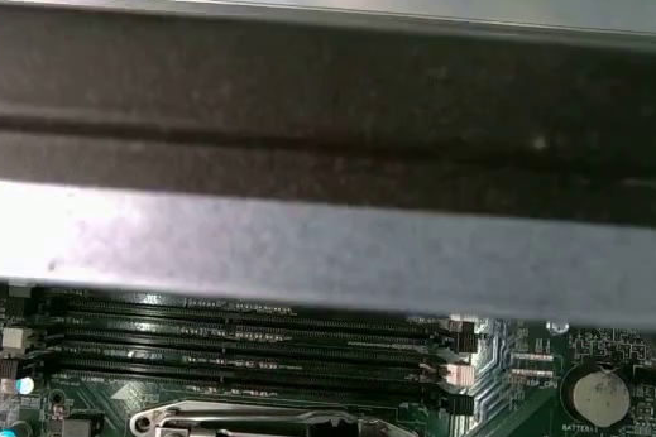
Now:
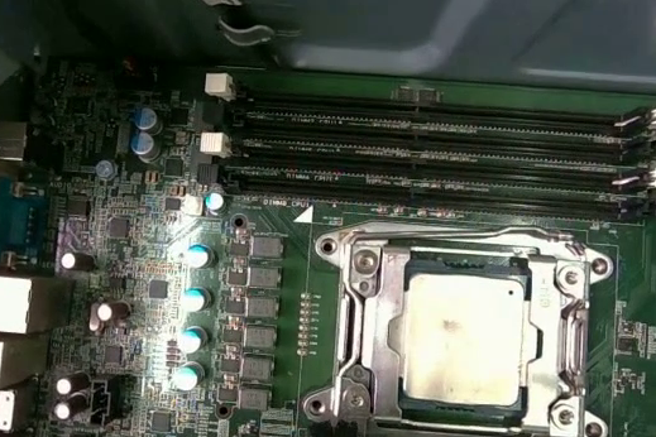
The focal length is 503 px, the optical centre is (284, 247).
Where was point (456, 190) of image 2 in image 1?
[269, 372]
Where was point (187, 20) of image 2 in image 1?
out of view
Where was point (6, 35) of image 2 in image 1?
out of view
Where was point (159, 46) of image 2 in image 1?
out of view
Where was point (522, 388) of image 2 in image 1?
out of view
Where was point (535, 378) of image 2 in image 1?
out of view
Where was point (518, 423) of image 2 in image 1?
out of view
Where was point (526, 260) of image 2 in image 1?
out of view
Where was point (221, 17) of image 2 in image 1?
hidden
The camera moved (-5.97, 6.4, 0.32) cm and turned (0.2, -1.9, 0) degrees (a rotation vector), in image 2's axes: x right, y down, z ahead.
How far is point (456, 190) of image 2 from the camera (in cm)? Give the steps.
In image 1: (269, 372)
Lens distortion: small
With the camera's turn undone = (269, 372) rotated by (-0.2, 1.9, 0) degrees = (286, 374)
Parallax in y = 374 - 190 = 184 px
Pixels from centre = 374 - 247 = 127 px
Depth = (focal length * move down - pixels from centre * move ahead) / parallax = (503 * 6.4 - 127 * 0.32) / 184 = (3219.2 - 40.64) / 184 = 3178.56 / 184 = 17.3 cm
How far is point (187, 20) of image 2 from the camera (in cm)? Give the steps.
In image 1: out of view, so can't triangulate
Depth by eye ≈ 15.6 cm
